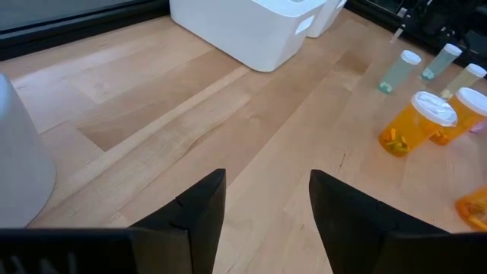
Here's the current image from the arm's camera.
**To get my fingers lined up with the white cap at (430, 105), which way and how far do I move sideways?**
17.7 cm right

**Tell me the distance between the camera and the white cap at (430, 105).**
approx. 24.8 cm

